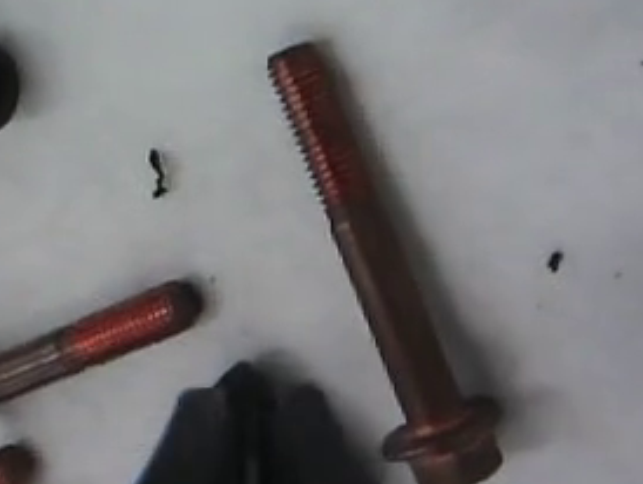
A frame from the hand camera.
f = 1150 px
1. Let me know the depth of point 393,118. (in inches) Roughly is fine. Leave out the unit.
7
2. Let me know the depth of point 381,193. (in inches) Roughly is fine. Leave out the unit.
8
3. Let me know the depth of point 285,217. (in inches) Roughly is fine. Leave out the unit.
8
